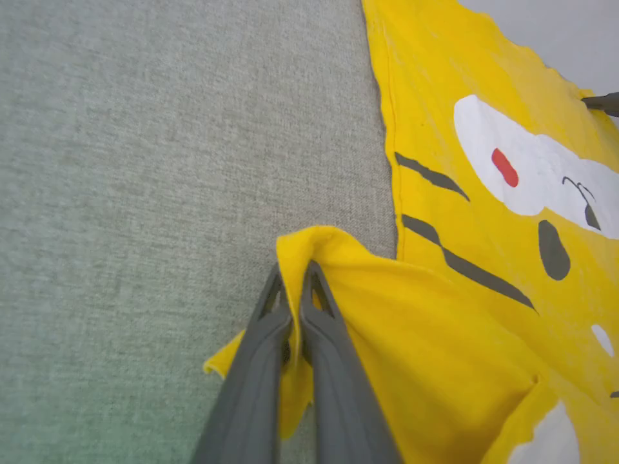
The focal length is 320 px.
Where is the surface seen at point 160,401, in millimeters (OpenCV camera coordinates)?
(-43, 48, 91)

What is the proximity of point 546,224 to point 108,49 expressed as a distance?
233 mm

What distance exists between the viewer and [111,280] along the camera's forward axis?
9.2 centimetres

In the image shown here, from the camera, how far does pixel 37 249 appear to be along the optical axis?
0.09m

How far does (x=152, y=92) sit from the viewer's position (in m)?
0.11

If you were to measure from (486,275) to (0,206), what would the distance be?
6.97 inches

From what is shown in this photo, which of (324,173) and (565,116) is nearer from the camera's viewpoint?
(324,173)

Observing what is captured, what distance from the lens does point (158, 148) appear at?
107 millimetres

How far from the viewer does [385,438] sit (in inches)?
2.06

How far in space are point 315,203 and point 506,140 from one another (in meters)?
0.15

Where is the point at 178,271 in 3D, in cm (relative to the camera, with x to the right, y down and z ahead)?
(-4.1, 1.2, 9.9)

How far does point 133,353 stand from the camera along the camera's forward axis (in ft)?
0.30

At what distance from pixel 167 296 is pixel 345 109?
0.11 m

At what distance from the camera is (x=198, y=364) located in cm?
9.6

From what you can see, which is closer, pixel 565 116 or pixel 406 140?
pixel 406 140

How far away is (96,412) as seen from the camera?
0.09m

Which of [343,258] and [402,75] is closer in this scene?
[343,258]

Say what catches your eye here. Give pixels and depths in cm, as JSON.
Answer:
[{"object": "sleeve", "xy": [413, 335], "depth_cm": 10.3}]
